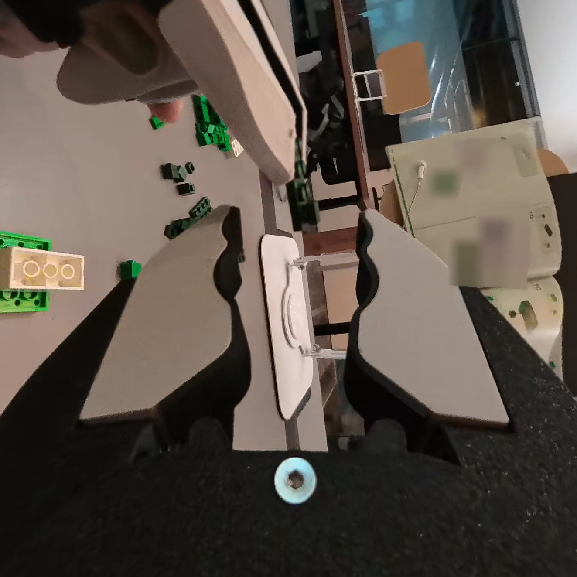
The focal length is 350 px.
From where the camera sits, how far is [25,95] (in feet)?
0.52

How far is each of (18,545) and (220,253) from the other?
0.07 metres

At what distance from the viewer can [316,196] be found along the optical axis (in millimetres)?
3970

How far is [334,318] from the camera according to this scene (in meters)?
4.04

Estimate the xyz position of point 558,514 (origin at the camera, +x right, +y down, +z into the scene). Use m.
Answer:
(0.038, 0.031, 0.054)

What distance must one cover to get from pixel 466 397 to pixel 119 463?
0.196ft

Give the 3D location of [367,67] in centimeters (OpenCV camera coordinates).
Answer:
(91.6, -254.7, 366.4)

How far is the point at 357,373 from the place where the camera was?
74 millimetres

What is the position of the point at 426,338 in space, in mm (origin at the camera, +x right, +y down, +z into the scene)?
(30, 10, 77)

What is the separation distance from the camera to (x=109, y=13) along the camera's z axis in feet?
0.26

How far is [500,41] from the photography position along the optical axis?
3.30 metres

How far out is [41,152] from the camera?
165 mm

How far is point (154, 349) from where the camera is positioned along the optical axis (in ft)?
0.25

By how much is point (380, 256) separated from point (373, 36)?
4.78 m

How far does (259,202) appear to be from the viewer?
43.5cm

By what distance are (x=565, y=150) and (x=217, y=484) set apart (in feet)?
14.32

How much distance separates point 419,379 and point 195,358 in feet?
0.14
